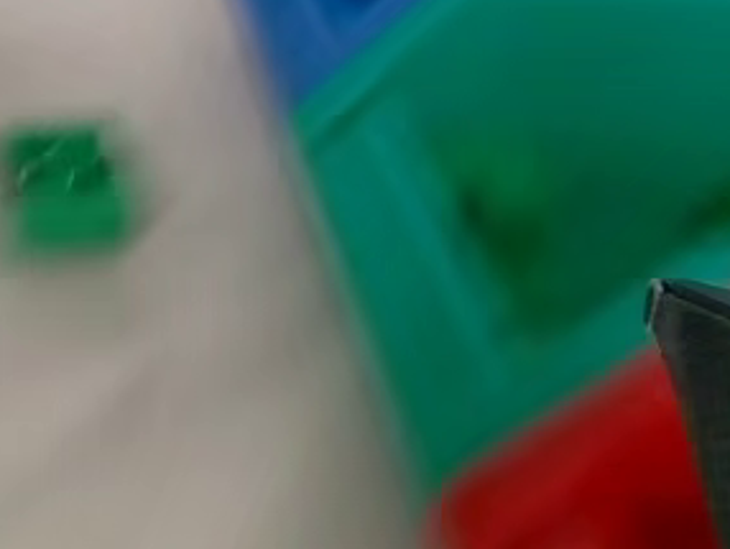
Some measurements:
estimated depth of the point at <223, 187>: 11.4 inches
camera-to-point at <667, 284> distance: 4.0 inches
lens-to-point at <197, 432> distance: 8.7 inches
